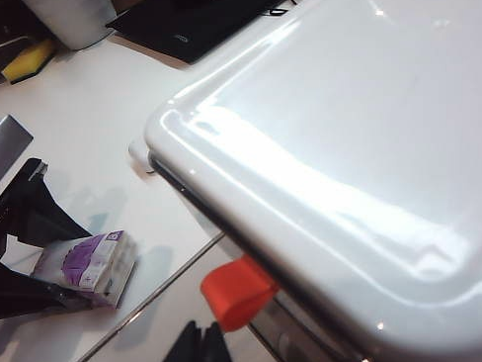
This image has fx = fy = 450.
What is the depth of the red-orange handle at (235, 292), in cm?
13.1
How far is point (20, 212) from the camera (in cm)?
33.8
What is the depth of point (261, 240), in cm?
9.8
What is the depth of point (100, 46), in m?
0.846
